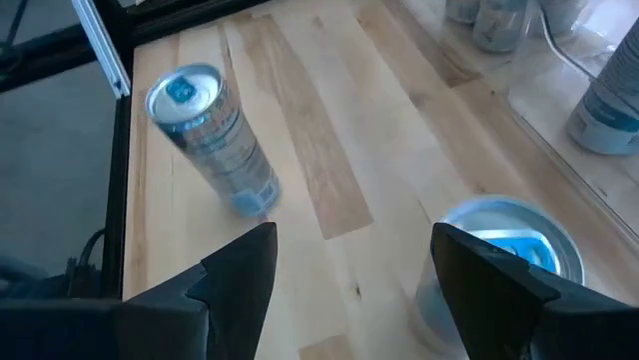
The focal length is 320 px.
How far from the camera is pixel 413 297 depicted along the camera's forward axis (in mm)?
241

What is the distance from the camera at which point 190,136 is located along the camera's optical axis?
199 mm

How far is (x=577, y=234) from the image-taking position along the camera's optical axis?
0.246 meters

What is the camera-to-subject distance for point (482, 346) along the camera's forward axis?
0.078m

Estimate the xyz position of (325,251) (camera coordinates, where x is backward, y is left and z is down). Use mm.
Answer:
(-273, -2, 57)

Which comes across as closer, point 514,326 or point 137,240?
point 514,326

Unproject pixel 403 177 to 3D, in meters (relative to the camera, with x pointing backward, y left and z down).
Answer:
(-0.298, -0.073, -0.005)

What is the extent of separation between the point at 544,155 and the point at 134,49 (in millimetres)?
557

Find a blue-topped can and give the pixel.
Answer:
[511,245]

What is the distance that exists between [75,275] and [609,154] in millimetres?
457

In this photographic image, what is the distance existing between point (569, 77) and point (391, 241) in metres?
0.253

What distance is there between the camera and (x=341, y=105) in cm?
35.8

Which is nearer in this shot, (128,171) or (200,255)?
(200,255)

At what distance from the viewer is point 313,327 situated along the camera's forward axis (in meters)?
0.243

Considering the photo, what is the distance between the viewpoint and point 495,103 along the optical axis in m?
0.324

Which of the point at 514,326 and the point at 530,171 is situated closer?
the point at 514,326

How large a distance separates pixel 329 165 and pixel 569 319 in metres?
0.271

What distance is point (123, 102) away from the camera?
430 mm
